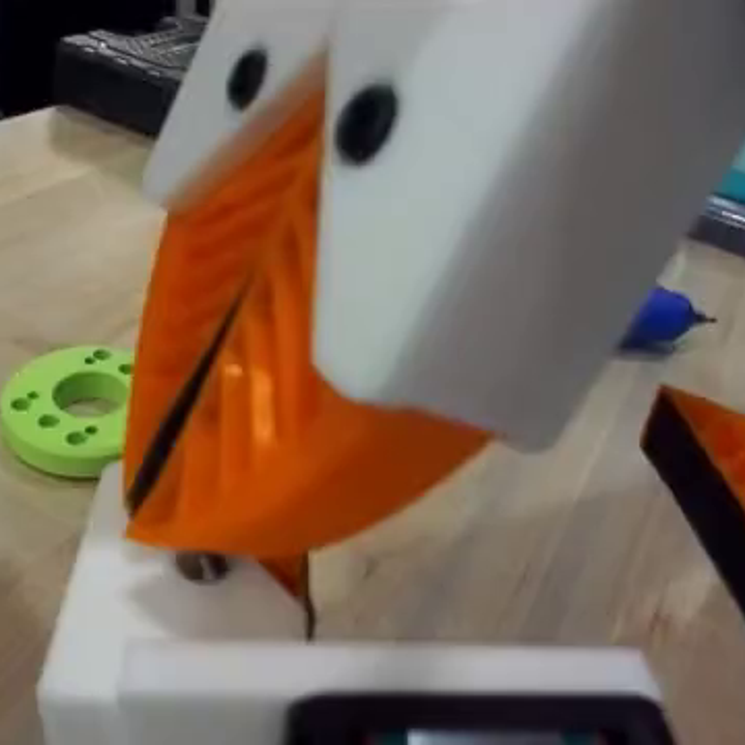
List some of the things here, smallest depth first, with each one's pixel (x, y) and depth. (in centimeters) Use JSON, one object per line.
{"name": "blue glue bottle", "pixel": [665, 315], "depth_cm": 53.0}
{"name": "black electronic device", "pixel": [129, 81], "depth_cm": 70.9}

